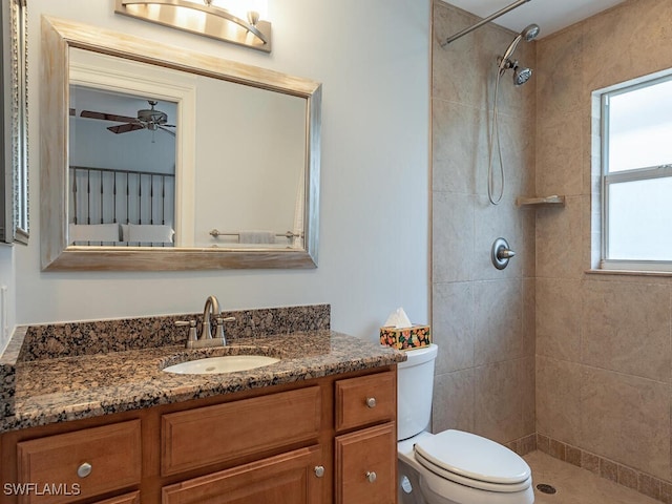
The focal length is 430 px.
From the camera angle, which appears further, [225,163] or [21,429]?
[225,163]

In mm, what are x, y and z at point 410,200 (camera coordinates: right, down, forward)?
(372, -261, 2176)

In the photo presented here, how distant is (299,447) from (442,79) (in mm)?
1924

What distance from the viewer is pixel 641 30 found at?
2219mm

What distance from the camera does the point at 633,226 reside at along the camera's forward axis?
2375mm

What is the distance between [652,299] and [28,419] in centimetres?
259

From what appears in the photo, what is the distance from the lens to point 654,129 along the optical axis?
90.5 inches

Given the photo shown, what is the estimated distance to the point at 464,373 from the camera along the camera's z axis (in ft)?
7.80

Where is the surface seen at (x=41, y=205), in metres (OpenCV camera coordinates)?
(-0.93, -0.15, 1.37)

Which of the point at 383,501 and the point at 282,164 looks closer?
the point at 383,501

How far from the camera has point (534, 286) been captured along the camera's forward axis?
273 cm

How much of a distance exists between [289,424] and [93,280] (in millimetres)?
816

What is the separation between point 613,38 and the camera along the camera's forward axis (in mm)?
2334

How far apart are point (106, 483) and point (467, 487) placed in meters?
1.16

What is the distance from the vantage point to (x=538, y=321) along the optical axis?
8.92 ft

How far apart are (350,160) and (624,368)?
71.9 inches

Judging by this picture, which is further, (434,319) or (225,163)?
(434,319)

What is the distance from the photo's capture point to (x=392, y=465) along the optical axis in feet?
4.82

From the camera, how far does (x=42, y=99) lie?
1366 mm

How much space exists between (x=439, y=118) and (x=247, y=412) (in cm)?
177

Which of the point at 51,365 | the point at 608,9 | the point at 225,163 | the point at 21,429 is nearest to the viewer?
the point at 21,429

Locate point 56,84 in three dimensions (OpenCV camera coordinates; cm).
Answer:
(-89, -54, 138)

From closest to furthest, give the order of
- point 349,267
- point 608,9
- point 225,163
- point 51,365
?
point 51,365
point 225,163
point 349,267
point 608,9
